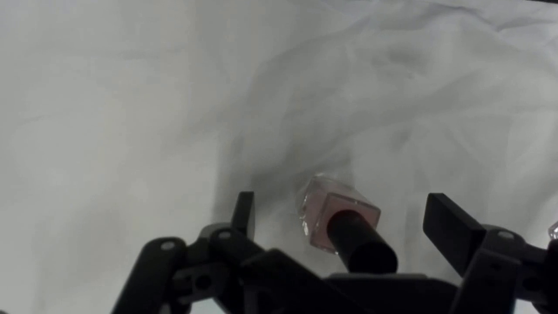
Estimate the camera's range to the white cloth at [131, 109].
0.175 metres.
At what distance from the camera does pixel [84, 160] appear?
0.176 metres.
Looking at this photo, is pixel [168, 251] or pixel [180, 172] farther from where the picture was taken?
Pixel [180, 172].
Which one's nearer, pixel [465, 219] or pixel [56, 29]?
Pixel [465, 219].
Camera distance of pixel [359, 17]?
0.173 metres.
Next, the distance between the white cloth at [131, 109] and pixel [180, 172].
0.043 metres.
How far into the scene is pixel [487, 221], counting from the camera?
0.192 metres.
